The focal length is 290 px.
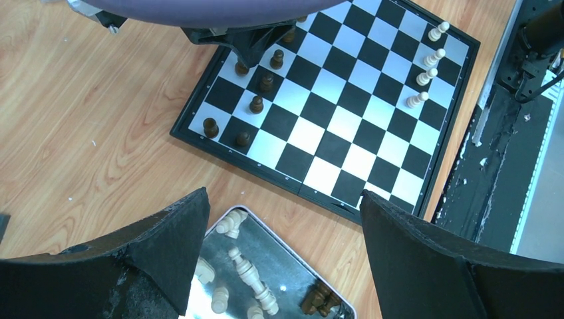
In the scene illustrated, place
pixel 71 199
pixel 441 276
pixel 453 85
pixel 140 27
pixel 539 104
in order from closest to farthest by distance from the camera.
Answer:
pixel 441 276
pixel 71 199
pixel 140 27
pixel 453 85
pixel 539 104

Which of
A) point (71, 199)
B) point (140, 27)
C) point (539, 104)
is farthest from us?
point (539, 104)

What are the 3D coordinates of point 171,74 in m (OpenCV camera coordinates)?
(-0.139, -0.107, 0.346)

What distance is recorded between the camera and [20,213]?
0.30 m

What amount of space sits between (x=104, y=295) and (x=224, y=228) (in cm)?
21.8

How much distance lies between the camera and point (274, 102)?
34.3 cm

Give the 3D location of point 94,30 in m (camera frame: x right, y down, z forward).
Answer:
(-0.227, -0.156, 0.336)

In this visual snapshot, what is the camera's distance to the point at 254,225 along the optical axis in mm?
331

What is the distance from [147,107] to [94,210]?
0.13 meters

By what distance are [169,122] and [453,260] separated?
331mm

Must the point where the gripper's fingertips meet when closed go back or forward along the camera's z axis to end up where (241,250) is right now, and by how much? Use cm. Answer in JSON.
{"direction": "forward", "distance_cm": 17.4}

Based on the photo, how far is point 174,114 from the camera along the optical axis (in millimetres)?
340

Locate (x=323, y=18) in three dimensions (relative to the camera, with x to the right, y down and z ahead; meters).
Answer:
(0.047, -0.186, 0.371)

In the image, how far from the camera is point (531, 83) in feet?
1.43

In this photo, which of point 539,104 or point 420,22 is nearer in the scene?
point 420,22

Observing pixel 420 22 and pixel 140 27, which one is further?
pixel 420 22

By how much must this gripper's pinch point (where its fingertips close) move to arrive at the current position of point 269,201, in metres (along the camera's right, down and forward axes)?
(-0.020, 0.030, 0.196)

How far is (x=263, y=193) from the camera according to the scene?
34.6 cm

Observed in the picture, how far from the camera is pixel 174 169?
0.33m

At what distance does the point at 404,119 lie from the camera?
1.220 feet

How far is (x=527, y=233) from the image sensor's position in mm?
405

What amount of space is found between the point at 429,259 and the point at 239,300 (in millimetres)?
280

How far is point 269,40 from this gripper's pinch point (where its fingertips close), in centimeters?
18.9

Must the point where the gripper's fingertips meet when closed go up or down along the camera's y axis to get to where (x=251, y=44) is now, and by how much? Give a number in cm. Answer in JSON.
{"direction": "up", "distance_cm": 12.7}

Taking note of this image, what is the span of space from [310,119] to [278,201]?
10.7cm

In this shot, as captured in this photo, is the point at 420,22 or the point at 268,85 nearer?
the point at 268,85

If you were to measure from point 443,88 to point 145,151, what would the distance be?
392 mm
